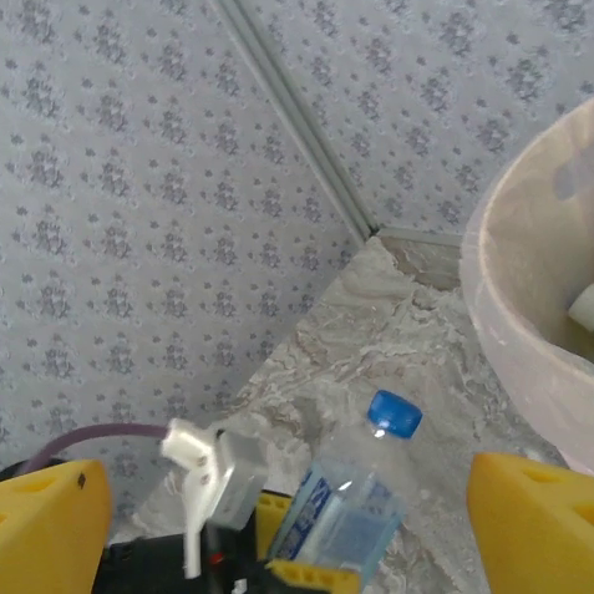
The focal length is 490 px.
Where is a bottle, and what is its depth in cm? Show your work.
Location: (344, 518)
Endpoints: (319, 565), (403, 398)
Size in pixels = √((403 - 319)² + (565 - 398)²) = 187 px
True size ≈ 11.3 cm
Distance from the camera = focal length × true size / size in pixels = 490 × 11.3 / 187 = 29.6 cm
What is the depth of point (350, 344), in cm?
71.5
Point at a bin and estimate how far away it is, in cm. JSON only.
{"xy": [537, 232], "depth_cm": 32.0}
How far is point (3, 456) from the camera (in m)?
0.652
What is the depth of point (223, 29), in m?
0.711
